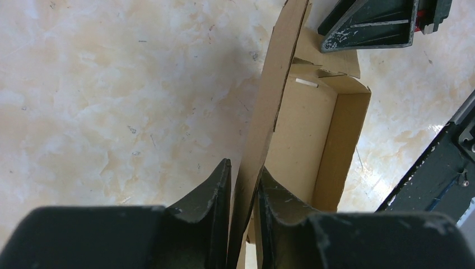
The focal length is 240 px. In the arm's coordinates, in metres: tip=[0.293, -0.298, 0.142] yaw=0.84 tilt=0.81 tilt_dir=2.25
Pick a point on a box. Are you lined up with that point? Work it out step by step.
Box: at (312, 101)
Going straight down, the gripper lands at: (222, 143)
Offset right in the picture ≈ 0.107 m
Offset up in the picture ≈ 0.049 m
Picture right, in the arm's axes = (cos(yaw), sin(yaw)) = (cos(0.84), sin(0.84)) = (0.667, 0.745)
Picture up, in the arm's axes = (-sin(yaw), cos(yaw)) = (-0.745, 0.667)
Move = offset right × picture right + offset up × picture up = 0.107 × (0.667, 0.745) + 0.049 × (-0.745, 0.667) = (0.035, 0.112) m
Goal = tip + move = (0.293, -0.298) + (0.035, 0.112) = (0.328, -0.186) m
Distance to move = √(0.035² + 0.112²) = 0.117 m
Lined up (within 0.02 m)? 0.117 ≥ 0.02, so no
